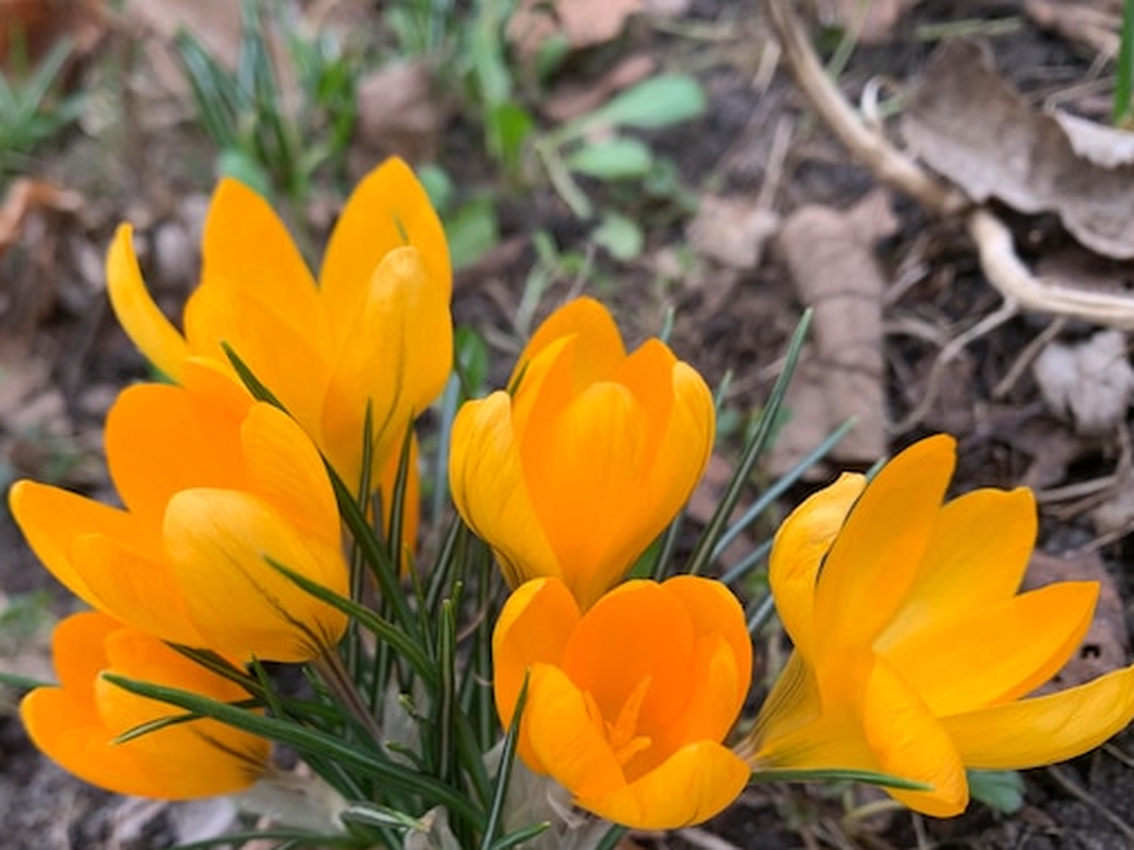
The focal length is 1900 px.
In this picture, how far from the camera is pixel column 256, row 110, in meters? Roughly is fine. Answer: Close to 0.49 meters.
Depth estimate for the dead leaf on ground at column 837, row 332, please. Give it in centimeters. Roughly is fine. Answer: Estimated at 41 centimeters.
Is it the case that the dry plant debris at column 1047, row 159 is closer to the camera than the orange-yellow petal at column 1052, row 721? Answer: Nope
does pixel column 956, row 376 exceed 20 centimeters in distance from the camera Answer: Yep
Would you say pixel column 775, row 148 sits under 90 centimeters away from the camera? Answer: Yep
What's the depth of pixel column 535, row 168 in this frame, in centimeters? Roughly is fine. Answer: Looks like 51 centimeters.
